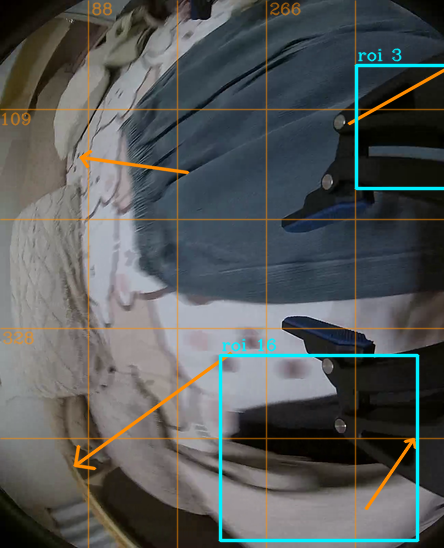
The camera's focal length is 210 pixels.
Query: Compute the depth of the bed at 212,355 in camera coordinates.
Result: 26.4 cm.
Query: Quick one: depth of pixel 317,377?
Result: 18.6 cm.
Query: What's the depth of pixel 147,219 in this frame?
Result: 26.7 cm.
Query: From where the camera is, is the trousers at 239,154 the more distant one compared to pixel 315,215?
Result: Yes.
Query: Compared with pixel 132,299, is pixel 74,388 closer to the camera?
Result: No.
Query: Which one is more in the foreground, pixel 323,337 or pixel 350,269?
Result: Pixel 323,337.
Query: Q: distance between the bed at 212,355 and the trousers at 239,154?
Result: 24.3 cm.
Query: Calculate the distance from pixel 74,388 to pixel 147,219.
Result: 60.0 cm.
